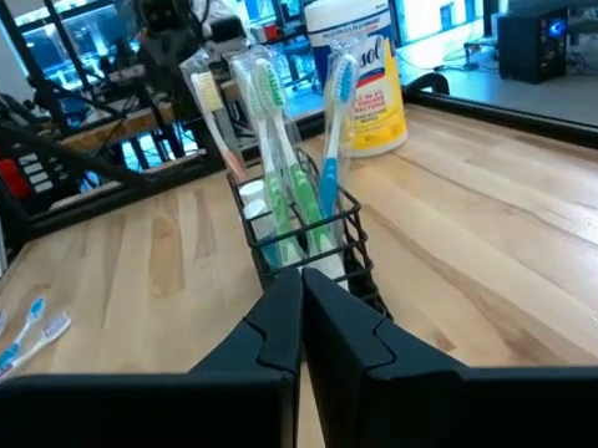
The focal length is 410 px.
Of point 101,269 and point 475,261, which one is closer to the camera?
point 475,261

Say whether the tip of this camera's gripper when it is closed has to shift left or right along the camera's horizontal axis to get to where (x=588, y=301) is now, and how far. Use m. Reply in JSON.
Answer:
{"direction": "right", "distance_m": 0.190}

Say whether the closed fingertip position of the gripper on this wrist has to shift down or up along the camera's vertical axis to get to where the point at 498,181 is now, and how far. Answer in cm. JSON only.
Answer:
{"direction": "up", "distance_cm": 6.3}

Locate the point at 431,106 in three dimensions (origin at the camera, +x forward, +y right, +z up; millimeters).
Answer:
(695, 221, 198)

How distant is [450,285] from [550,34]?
329.1cm

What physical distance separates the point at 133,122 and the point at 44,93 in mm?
985

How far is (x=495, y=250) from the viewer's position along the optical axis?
13.71 inches

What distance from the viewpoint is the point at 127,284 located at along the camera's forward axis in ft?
1.476

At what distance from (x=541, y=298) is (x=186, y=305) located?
0.295 metres

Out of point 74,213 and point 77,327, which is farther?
point 74,213

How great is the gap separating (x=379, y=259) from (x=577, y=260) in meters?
0.148

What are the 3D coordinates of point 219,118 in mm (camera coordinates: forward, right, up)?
(316, -63, 83)

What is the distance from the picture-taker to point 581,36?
3038mm

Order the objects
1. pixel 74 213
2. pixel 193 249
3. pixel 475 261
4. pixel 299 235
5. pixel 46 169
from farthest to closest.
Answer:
pixel 46 169, pixel 74 213, pixel 193 249, pixel 475 261, pixel 299 235

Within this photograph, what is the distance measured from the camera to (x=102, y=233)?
0.598 meters

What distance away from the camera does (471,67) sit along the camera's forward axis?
3675 millimetres

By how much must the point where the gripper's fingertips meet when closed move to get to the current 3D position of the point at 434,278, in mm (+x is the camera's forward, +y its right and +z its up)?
(228, 107, -27)

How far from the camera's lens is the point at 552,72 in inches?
117.78

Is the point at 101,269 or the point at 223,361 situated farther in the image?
the point at 101,269

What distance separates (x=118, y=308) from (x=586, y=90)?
3.165 meters

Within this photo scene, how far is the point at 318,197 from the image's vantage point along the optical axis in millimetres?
271

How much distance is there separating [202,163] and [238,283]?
0.357 meters

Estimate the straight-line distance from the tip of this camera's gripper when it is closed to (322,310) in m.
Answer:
0.027

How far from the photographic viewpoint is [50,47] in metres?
3.326

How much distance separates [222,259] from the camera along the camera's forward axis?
445 mm

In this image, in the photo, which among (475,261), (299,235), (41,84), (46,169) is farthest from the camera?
(41,84)

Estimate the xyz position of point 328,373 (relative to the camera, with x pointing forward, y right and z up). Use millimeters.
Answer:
(82, 6, -30)
